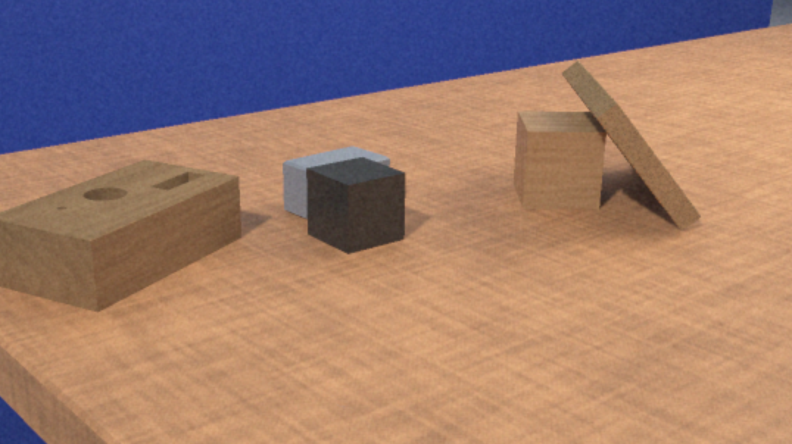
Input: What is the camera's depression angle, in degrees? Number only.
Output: 19
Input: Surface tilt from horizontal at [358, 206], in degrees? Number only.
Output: 90
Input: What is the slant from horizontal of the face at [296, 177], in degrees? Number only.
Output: 89
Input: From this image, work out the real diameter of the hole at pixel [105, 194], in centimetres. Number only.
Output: 1.9
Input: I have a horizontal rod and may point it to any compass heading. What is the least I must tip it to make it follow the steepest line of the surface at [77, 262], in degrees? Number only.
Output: 90
